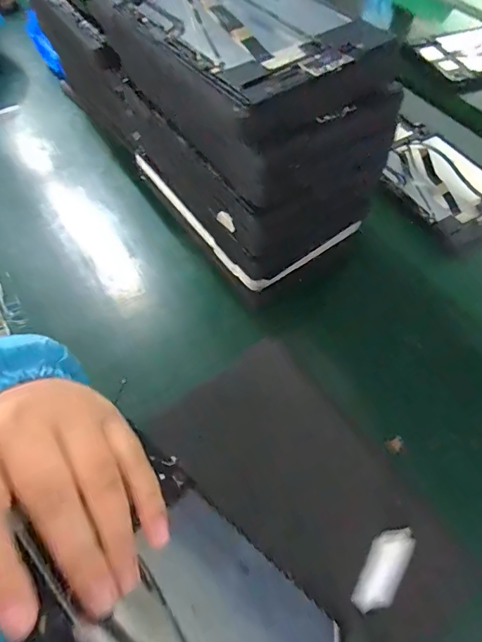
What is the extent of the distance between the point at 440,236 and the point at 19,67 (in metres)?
0.75

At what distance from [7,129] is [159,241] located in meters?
0.34

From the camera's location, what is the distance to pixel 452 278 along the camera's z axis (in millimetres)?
475

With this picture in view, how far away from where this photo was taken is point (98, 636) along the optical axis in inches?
6.76

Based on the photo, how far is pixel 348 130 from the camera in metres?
0.30

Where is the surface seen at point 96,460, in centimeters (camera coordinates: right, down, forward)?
(-6.3, 6.1, 19.4)

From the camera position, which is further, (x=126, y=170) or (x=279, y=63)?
(x=126, y=170)

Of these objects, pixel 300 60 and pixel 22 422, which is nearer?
pixel 22 422

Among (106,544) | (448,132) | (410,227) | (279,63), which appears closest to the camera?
(106,544)

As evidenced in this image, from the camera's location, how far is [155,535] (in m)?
0.20

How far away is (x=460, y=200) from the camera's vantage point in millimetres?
491

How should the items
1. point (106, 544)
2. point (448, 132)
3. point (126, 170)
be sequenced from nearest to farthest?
point (106, 544)
point (126, 170)
point (448, 132)

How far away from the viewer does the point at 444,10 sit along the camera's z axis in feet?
3.09

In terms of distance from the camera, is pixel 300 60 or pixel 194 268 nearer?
pixel 300 60

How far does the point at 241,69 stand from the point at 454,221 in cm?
34.1

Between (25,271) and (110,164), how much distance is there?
0.648 ft

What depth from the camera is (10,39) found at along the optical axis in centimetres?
67.2

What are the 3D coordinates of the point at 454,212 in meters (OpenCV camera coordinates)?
(0.277, -0.141, 0.492)

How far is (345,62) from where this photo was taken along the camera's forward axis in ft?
0.89

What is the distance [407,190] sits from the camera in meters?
0.51

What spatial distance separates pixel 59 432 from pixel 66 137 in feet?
1.66

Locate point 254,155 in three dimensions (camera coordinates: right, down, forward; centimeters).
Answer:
(1.0, -11.8, 28.0)

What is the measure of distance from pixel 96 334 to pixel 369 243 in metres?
0.32
